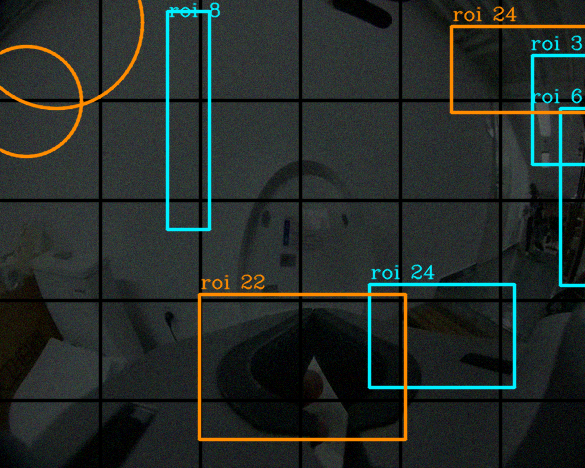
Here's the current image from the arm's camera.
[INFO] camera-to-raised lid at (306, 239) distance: 0.53 m
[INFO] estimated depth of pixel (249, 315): 0.47 m
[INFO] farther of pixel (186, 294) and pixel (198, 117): pixel (186, 294)
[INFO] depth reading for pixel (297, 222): 0.52 m
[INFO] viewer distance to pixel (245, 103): 0.45 m
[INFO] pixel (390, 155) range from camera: 0.61 m
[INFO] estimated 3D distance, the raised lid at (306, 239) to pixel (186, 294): 0.50 m
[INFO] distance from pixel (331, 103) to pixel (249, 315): 0.77 m
